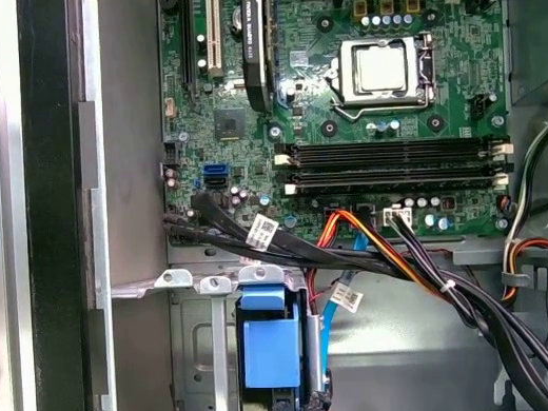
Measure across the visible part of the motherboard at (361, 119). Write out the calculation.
True size ≈ 24.5 cm
Opposite edges: (163, 119), (507, 119)
Size in pixels = 507 - 163 = 344 px
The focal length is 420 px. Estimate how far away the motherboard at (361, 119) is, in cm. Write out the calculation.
Distance = focal length * true size / size in pixels = 420 * 24.5 / 344 = 29.9 cm
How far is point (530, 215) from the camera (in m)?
0.30
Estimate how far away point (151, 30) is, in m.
0.29
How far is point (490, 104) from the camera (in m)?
0.29
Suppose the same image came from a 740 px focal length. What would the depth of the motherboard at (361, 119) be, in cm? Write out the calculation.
Distance = focal length * true size / size in pixels = 740 * 24.5 / 344 = 52.7 cm
